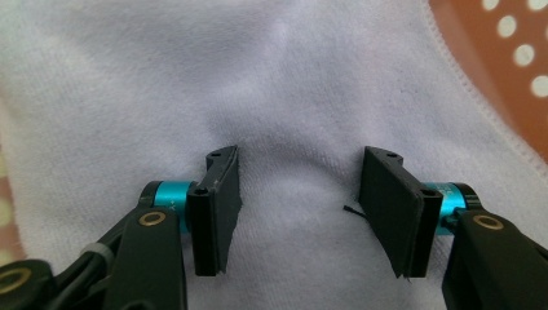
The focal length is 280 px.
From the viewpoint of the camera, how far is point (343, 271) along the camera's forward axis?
10.5 centimetres

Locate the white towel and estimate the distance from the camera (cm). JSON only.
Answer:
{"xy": [278, 91], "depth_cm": 11.9}

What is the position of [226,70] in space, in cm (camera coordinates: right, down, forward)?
(-2.1, -3.7, 12.3)

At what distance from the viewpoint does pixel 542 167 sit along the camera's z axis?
0.432 feet

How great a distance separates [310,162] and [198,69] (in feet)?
0.21

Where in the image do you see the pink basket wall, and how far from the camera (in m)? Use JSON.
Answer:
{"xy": [511, 58], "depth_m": 0.145}

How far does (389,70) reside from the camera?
0.13 m

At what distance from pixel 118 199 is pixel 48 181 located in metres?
0.03

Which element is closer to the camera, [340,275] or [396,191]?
[396,191]

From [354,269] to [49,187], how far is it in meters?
0.12

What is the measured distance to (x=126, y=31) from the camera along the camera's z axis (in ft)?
0.38

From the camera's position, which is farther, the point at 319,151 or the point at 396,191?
the point at 319,151

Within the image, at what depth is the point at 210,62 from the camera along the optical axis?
12.3 centimetres

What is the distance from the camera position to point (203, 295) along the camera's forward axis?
10.4cm

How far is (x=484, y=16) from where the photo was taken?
5.94 inches

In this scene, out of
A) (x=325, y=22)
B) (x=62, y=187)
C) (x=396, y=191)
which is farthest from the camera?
(x=325, y=22)

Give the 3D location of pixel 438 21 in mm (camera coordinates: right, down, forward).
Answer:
(87, -71, 147)

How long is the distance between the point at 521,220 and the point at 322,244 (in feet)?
0.27

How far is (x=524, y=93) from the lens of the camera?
14.0 cm
